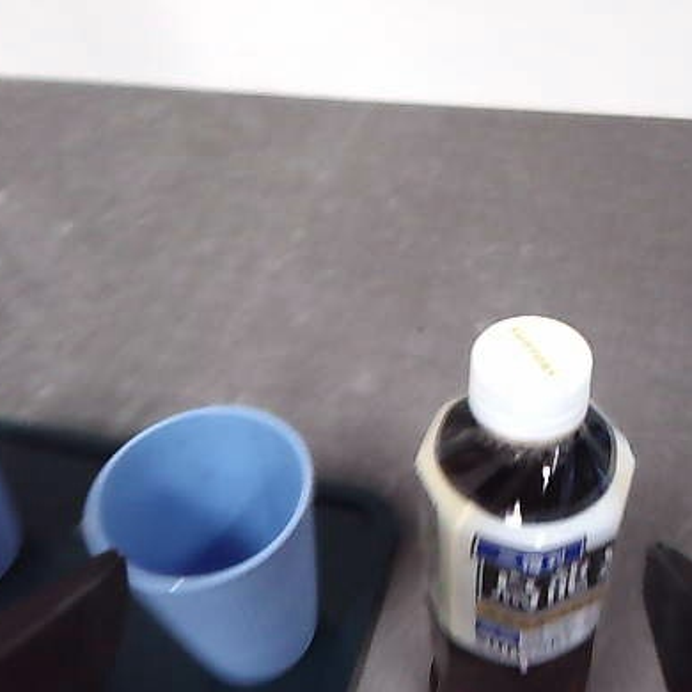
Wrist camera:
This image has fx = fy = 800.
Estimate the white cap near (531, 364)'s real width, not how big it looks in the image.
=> 3.0 cm
